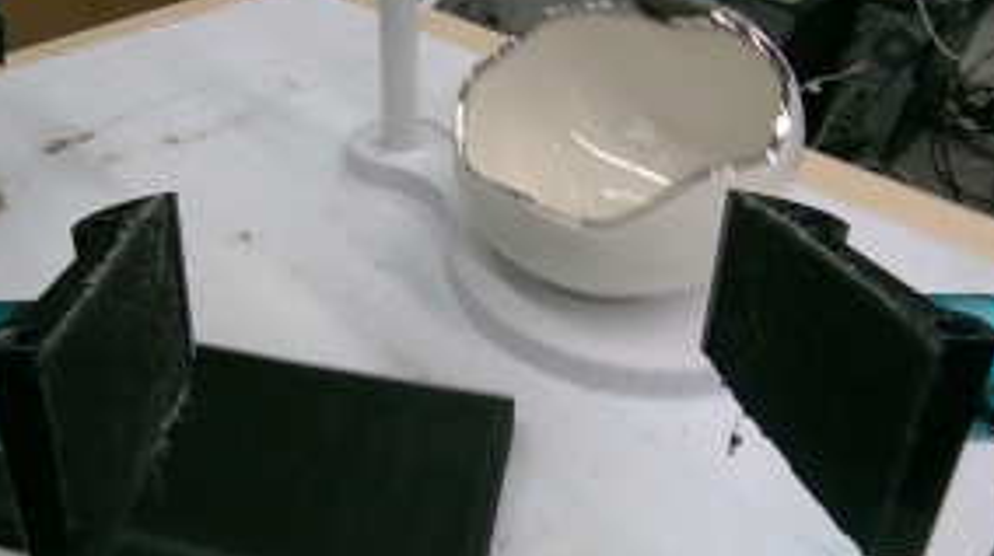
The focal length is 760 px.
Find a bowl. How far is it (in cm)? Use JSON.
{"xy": [624, 155], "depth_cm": 34.9}
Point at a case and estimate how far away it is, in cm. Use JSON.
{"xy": [330, 494], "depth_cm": 24.6}
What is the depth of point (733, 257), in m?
0.109
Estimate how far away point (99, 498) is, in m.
0.080
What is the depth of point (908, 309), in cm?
7.6
